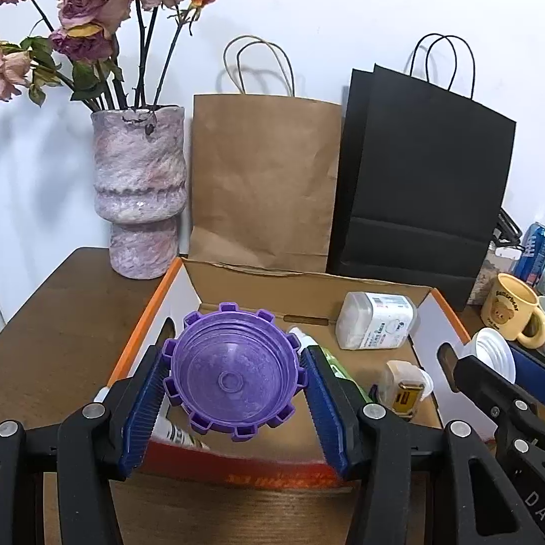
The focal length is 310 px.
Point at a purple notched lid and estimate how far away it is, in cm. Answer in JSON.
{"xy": [233, 372], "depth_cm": 10.7}
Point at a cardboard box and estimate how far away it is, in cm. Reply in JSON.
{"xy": [430, 299], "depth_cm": 32.8}
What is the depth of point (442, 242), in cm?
36.1
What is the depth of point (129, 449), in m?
0.062
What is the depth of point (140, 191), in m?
0.350
